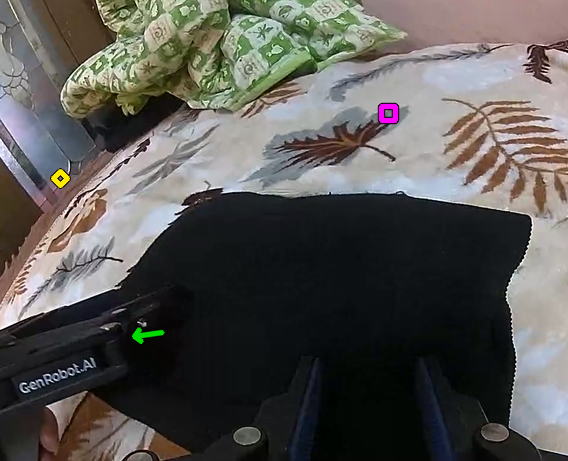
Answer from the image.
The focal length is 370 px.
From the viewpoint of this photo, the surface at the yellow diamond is 1.035 m away.
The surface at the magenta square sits 0.339 m from the camera.
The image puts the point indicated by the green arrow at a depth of 0.155 m.
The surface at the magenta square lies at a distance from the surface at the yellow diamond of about 1.091 m.
